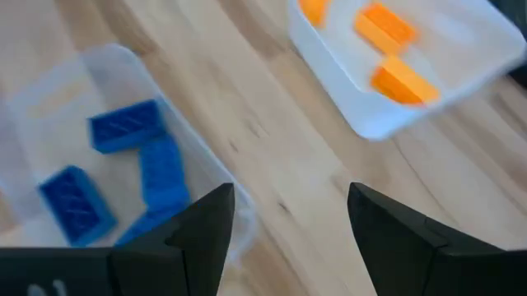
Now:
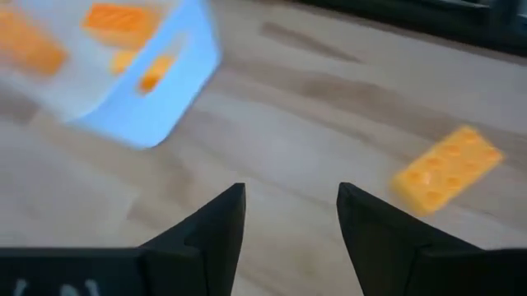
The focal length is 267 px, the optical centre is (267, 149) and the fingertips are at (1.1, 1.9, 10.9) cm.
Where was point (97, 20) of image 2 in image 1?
[379, 19]
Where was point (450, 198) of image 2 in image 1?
out of view
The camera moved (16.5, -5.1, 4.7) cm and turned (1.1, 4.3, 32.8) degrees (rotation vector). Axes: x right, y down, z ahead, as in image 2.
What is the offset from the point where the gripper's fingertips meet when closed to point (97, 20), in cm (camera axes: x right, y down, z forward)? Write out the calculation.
In image 1: (379, 19)
Lens distortion: small
With the camera's turn undone = (379, 19) rotated by (-1.1, -4.3, -32.8) degrees = (273, -6)
Shift in x = 273 - 97 = 176 px
Pixels from centre = 273 - 267 = 6 px
Depth = (focal length * move right - pixels from centre * move ahead) / shift = (267 * 16.5 - 6 * 4.7) / 176 = (4405.5 - 28.2) / 176 = 4377.3 / 176 = 24.9 cm
Right of the camera: about -16.1 cm
Down from the camera: about -12.1 cm
Offset = (right, down, depth) - fingertips = (-16.1, -12.1, 24.9) - (1.1, 1.9, 10.9) = (-17.2, -14.0, 14.0) cm
Between the fingers? no
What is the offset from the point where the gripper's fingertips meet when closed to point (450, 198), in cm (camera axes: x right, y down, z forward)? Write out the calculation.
In image 1: out of view, so can't triangulate
Estimated depth: about 16.9 cm
Right of the camera: about 11.8 cm
Down from the camera: about 3.1 cm
Offset = (right, down, depth) - fingertips = (11.8, 3.1, 16.9) - (1.1, 1.9, 10.9) = (10.7, 1.2, 6.0) cm
Between the fingers? no
